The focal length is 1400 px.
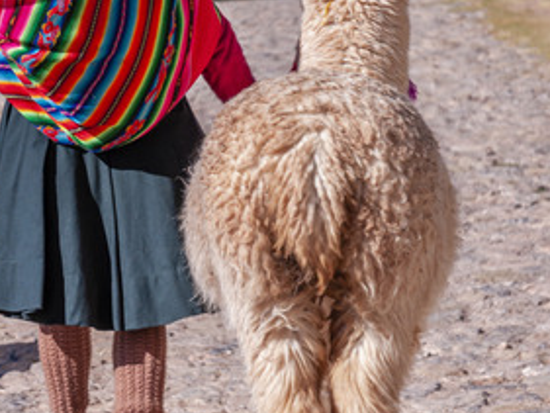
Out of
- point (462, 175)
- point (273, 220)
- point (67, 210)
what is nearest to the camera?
point (273, 220)

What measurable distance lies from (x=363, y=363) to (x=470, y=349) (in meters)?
2.93

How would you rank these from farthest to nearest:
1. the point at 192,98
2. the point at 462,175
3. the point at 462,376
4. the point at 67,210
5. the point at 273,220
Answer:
the point at 192,98 → the point at 462,175 → the point at 462,376 → the point at 67,210 → the point at 273,220

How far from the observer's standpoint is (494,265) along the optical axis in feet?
28.0

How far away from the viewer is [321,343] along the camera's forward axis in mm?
4053

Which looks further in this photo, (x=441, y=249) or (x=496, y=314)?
(x=496, y=314)

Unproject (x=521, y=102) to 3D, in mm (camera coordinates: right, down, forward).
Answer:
(2509, -1059, 14349)

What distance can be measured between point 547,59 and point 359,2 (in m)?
12.6

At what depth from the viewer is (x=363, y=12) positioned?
4.72 m

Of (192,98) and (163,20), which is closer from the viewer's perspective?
(163,20)

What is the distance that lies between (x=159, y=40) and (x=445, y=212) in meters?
1.10

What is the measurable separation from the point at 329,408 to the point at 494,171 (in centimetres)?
757

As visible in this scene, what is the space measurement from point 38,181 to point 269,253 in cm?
110

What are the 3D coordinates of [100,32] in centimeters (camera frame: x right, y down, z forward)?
(-56, -56, 448)

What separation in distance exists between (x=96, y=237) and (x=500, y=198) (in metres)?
6.11

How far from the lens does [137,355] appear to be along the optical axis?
4796 mm

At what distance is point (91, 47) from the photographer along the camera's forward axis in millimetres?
4473

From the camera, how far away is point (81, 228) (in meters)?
4.68

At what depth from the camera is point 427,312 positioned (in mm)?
4294

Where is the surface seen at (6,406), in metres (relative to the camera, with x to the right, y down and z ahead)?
(-1.18, 0.87, 6.14)

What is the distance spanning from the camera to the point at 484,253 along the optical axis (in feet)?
29.0

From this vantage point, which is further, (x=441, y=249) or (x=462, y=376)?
(x=462, y=376)

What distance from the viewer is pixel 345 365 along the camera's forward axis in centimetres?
402
